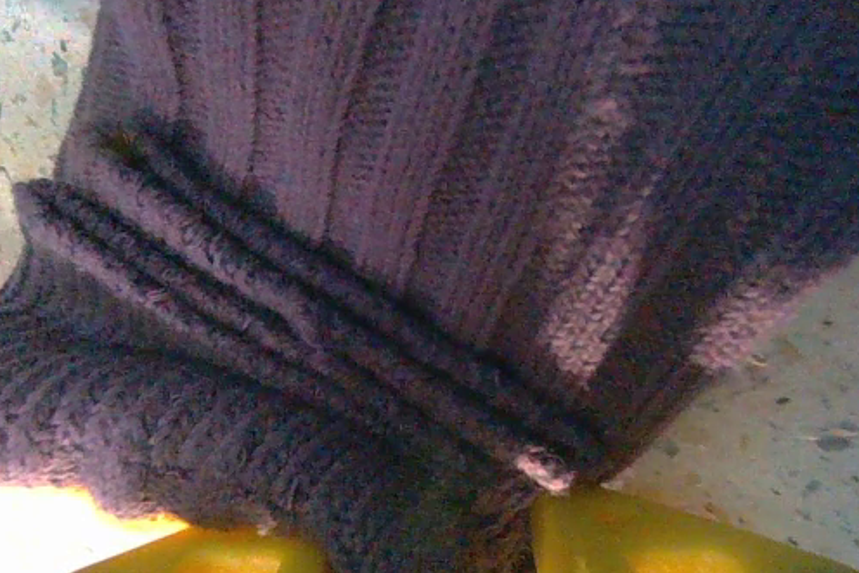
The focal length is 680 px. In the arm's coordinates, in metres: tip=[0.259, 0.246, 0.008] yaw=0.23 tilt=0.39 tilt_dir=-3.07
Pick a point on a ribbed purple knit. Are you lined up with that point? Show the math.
Ribbed purple knit: pixel (459, 182)
Where the gripper would land: (454, 509)
Offset right in the picture ~ 0.004 m
Offset up in the picture ~ 0.049 m
Picture right, in the arm's axes = (cos(yaw), sin(yaw)) = (cos(0.23), sin(0.23)) = (0.974, 0.228)
Picture up, in the arm's axes = (-sin(yaw), cos(yaw)) = (-0.228, 0.974)
Move = offset right * picture right + offset up * picture up = 0.004 * (0.974, 0.228) + 0.049 * (-0.228, 0.974) = (-0.007, 0.049) m
Goal = tip + move = (0.259, 0.246) + (-0.007, 0.049) = (0.252, 0.295) m
Length of the move = sqrt((-0.007)**2 + 0.049**2) = 0.049 m
Lined up (within 0.02 m)? 0.049 >= 0.02, so no
